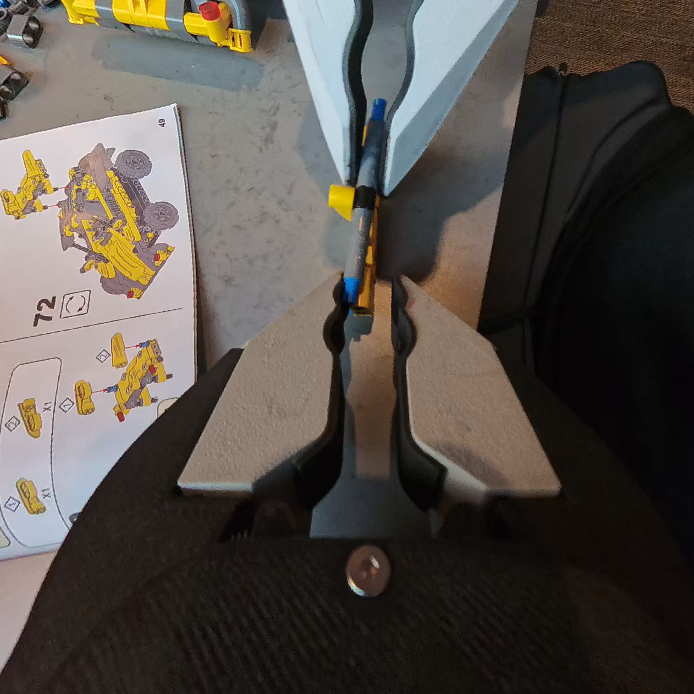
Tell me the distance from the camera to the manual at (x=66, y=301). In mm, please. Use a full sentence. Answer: The distance between the lens and the manual at (x=66, y=301) is 161 mm.
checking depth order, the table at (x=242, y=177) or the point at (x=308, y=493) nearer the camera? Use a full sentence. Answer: Of the table at (x=242, y=177) and the point at (x=308, y=493), the shallower in depth is the point at (x=308, y=493).
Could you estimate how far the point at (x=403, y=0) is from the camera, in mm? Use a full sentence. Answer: From where the picture was taken, the point at (x=403, y=0) is about 165 mm away.
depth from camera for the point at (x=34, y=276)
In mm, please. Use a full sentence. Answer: Seen from the camera, the point at (x=34, y=276) lies at a depth of 165 mm.
